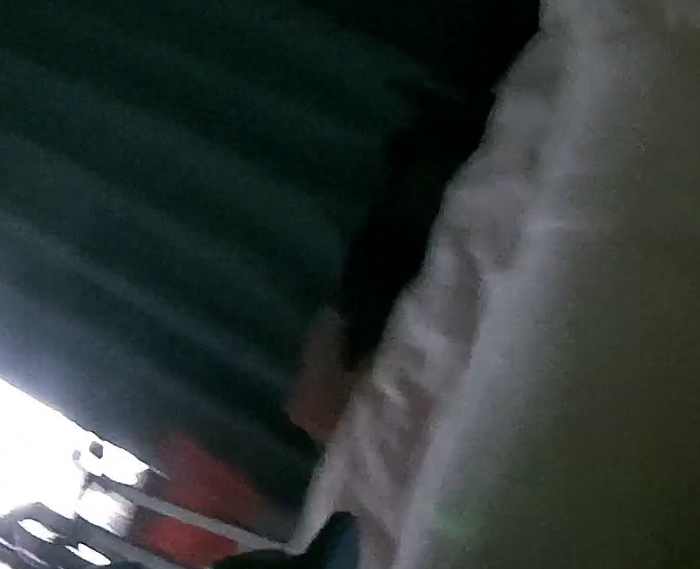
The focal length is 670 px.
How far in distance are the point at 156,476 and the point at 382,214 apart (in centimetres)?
72.4

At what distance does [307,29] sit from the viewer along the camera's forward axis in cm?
144.9

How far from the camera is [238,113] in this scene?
150.4 cm

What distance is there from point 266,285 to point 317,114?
1.328 ft

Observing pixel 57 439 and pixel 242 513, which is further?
pixel 57 439

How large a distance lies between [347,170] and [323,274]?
24.0 centimetres

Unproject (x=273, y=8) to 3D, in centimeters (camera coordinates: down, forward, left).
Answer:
(-64.2, 145.4, 19.5)

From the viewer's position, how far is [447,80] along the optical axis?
1.420 m

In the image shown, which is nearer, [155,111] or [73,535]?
[73,535]

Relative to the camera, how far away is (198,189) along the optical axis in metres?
1.537

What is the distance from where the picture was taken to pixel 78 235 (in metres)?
1.560

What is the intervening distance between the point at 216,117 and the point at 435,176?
59.6 cm

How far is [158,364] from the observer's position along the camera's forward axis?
5.118 ft

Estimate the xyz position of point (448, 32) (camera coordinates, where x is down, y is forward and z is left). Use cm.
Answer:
(-56.6, 140.2, -19.9)

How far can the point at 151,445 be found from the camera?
1545 millimetres

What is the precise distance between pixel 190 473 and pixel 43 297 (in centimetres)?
63.9

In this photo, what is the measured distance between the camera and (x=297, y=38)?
4.795 ft

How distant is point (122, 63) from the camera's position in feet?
4.995

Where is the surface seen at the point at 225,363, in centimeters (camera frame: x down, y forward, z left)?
(18.0, 155.4, 29.6)

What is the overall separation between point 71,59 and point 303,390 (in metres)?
1.028
